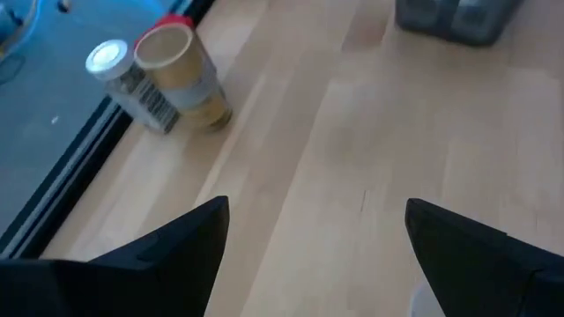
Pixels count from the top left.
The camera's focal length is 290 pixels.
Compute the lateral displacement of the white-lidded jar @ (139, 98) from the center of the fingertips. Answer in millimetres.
For the white-lidded jar @ (139, 98): 169mm left.
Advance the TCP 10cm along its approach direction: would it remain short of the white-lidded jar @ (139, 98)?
yes
